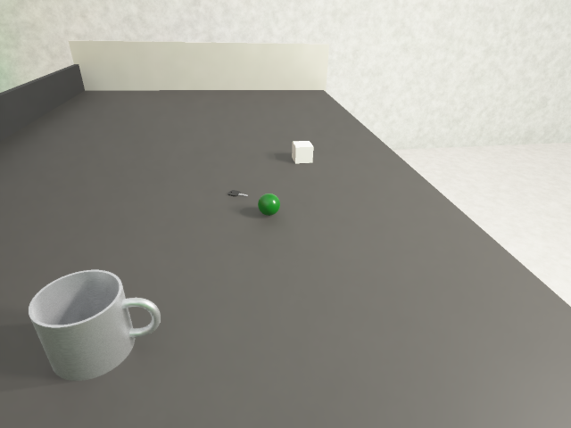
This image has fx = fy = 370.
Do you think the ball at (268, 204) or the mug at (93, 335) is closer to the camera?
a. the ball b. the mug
b.
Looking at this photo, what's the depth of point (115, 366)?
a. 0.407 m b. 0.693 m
a.
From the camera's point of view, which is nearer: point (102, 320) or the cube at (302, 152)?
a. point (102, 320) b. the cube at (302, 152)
a.
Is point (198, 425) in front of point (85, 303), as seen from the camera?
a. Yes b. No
a.
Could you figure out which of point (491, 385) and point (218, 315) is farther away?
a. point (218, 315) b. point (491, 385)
a.
